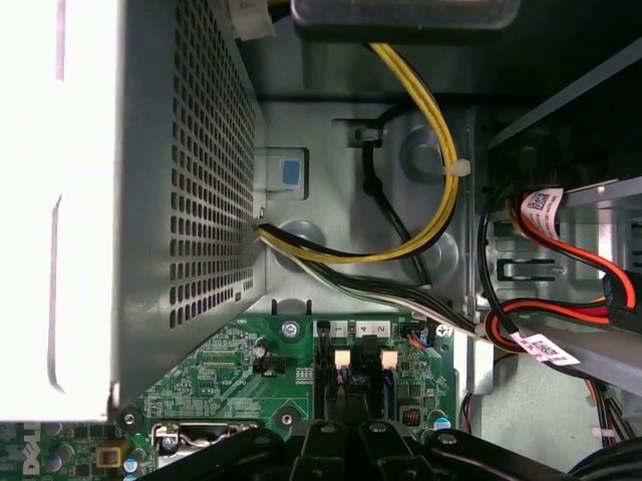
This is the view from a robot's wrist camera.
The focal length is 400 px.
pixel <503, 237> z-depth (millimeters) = 199
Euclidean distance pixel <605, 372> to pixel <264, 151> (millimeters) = 159
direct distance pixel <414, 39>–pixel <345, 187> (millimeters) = 149
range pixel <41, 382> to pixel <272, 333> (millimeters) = 145
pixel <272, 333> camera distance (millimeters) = 191
